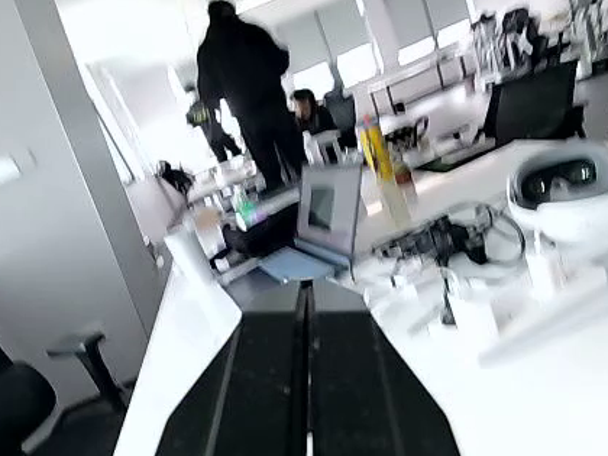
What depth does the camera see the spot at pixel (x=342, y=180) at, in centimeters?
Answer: about 99.4 cm
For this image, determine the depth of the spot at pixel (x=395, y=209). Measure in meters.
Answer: about 1.202 m
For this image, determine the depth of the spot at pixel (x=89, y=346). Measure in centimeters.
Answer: about 127.5 cm
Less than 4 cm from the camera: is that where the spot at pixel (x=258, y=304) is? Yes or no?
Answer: no
